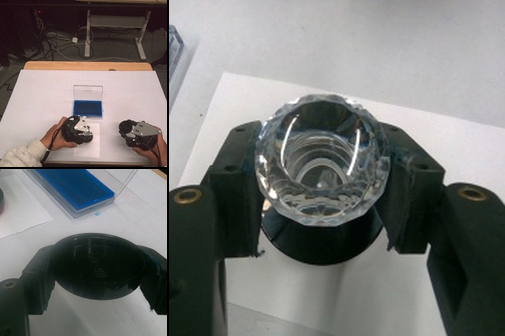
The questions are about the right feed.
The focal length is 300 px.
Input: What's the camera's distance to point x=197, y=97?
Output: 14.8 centimetres
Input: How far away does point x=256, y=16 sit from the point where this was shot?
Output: 16.5 centimetres
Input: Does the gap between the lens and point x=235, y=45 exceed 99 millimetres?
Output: yes
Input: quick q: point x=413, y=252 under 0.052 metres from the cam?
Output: no
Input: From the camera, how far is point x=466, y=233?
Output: 6.8 centimetres
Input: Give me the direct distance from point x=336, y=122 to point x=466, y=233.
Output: 5.3 centimetres
